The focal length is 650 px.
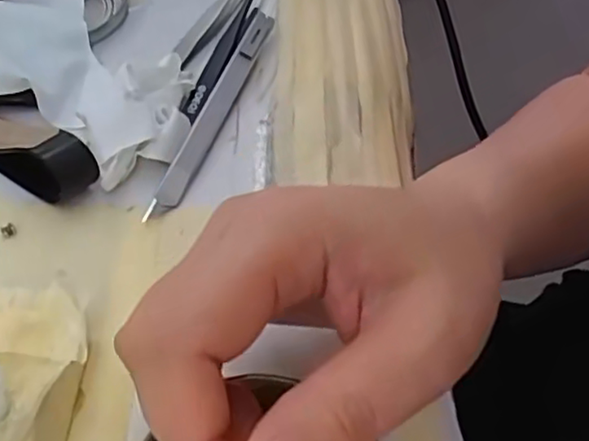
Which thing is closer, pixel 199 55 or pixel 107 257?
pixel 107 257

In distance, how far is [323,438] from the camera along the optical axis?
146 millimetres

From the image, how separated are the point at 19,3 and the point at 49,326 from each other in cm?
21.5

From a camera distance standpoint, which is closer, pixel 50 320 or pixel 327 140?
pixel 50 320

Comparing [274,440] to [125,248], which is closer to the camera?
[274,440]

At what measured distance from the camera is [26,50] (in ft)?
1.007

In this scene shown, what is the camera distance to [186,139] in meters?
0.286

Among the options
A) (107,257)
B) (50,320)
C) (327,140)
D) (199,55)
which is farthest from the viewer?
(199,55)

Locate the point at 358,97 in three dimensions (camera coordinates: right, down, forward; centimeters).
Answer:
(3.0, -5.9, 31.3)

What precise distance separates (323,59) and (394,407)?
0.689 feet

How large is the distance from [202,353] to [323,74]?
0.202m

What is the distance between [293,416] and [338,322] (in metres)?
0.033

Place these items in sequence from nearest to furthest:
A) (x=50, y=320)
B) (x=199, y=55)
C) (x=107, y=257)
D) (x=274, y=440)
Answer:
(x=274, y=440), (x=50, y=320), (x=107, y=257), (x=199, y=55)

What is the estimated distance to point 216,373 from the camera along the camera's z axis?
0.490 ft

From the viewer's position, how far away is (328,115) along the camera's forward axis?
11.89 inches

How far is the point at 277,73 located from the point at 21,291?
6.77 inches

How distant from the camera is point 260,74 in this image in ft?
1.056

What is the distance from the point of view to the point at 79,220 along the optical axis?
26.7 cm

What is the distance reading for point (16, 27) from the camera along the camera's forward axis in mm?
314

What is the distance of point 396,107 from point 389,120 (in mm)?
11

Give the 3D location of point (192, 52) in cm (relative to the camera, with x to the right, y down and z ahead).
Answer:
(-5.3, -8.8, 33.0)

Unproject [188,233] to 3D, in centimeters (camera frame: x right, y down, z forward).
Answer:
(-4.4, 0.5, 26.8)

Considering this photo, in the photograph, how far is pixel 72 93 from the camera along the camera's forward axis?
0.982ft
